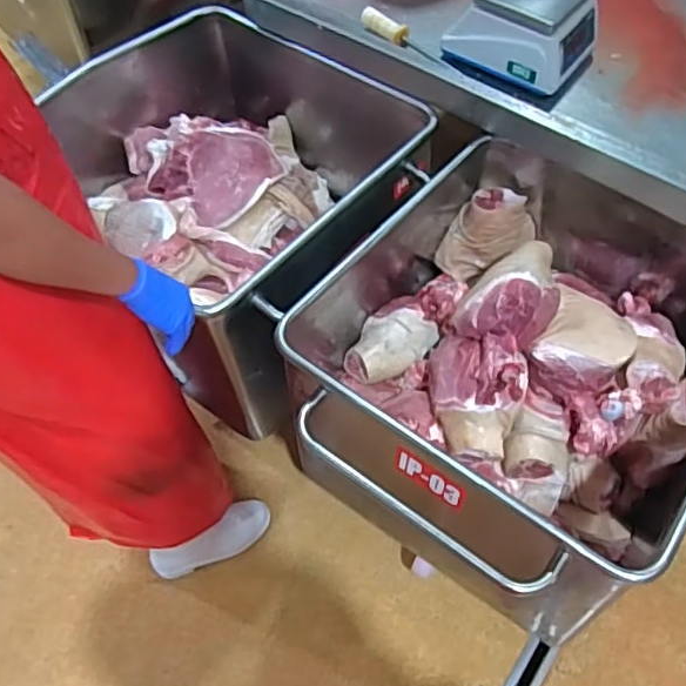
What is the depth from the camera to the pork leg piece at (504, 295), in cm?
121.6
